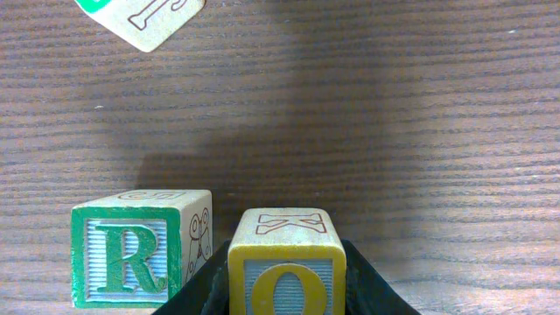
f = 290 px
How far away does the surface at (215,241) sit from the point where this was shot?
It's about 10 cm away.

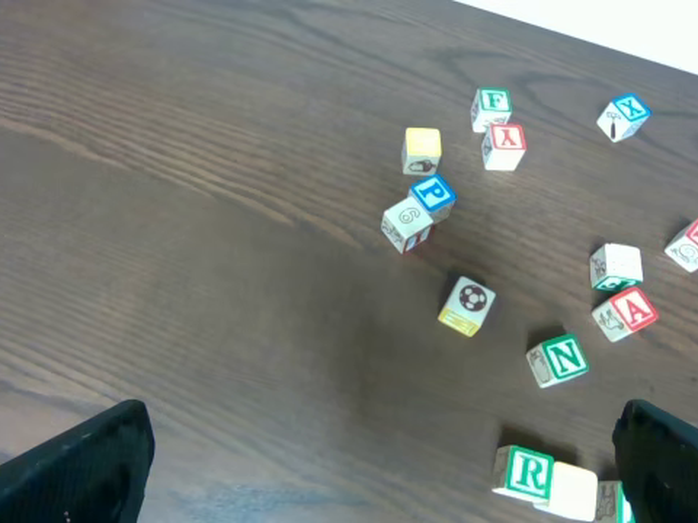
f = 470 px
How far away does the surface at (179,99) sit from the point where this was shot?
It's about 47 cm away.

